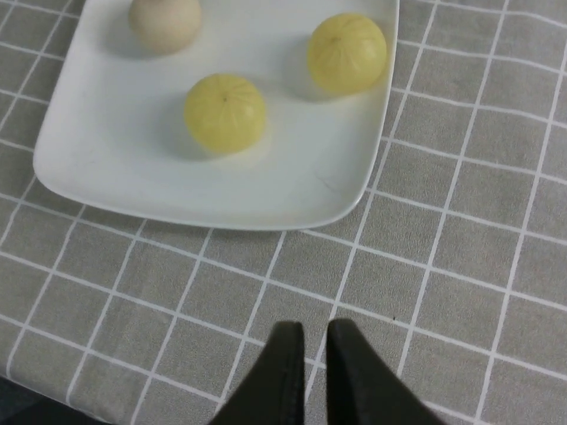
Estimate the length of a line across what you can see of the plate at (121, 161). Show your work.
Actual span ≈ 24.5 cm
Opposite edges: (46, 115), (384, 115)
Span in pixels = 384 - 46 = 338 px
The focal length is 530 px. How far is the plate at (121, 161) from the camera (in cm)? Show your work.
Distance from the camera = focal length × actual span / span in pixels = 530 × 24.5 / 338 = 38.4 cm
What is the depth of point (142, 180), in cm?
38.5
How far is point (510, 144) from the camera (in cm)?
36.1
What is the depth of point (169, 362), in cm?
34.4
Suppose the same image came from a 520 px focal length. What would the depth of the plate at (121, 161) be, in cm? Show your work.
Distance from the camera = focal length × actual span / span in pixels = 520 × 24.5 / 338 = 37.7 cm
